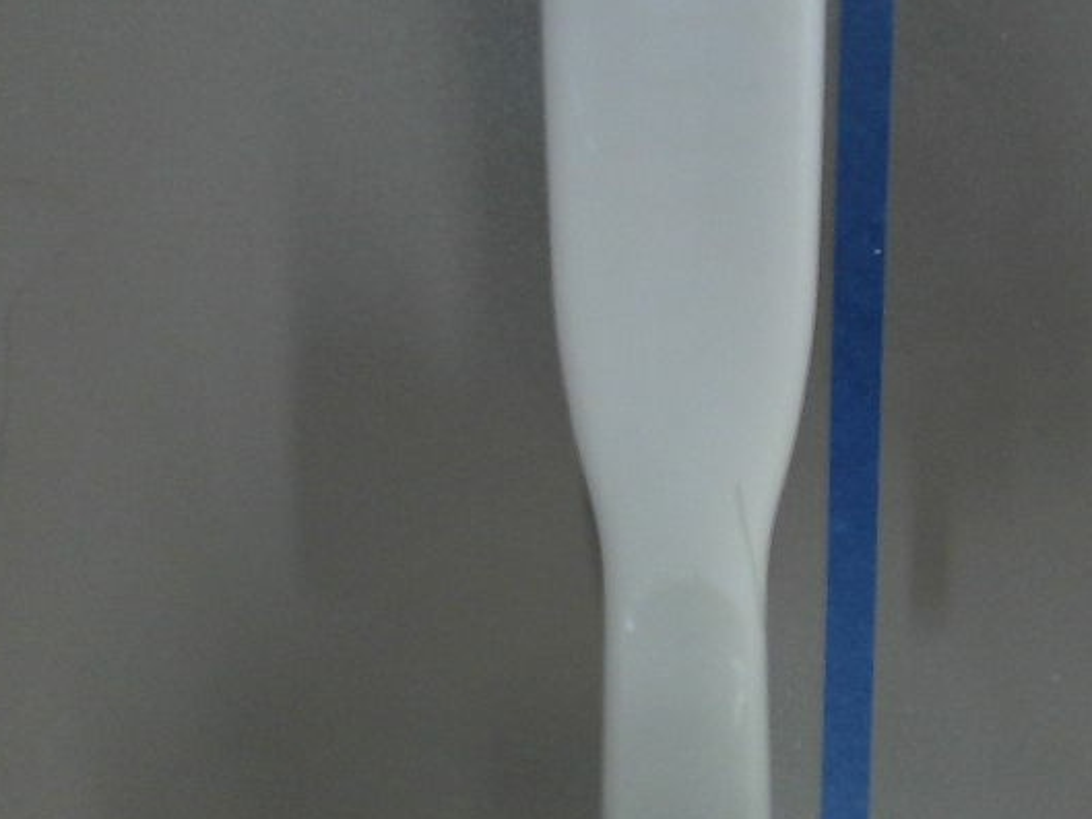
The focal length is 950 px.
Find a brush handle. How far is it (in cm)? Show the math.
Pixel: (678, 298)
Opposite edges: (564, 379), (806, 379)
Apparent span = 806 - 564 = 242 px
Actual span ≈ 3.9 cm
Distance from the camera = focal length * actual span / apparent span = 950 * 3.9 / 242 = 15.3 cm
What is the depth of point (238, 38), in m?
0.181
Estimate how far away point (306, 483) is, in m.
0.192
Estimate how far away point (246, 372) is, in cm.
18.9
